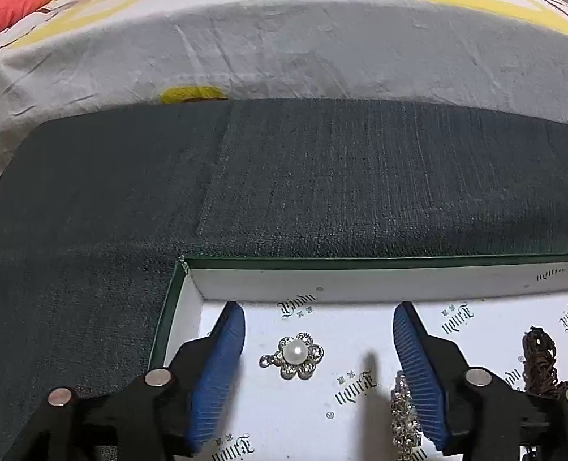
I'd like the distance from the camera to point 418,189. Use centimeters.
Maybe 21.9 centimeters.

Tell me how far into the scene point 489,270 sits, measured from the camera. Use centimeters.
Somewhere near 13.3 centimeters.

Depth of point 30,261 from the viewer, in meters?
0.194 meters.

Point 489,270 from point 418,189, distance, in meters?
The distance is about 0.097 meters.

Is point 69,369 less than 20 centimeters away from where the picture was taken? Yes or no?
Yes.

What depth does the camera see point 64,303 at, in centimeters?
Looks like 17.2 centimeters.

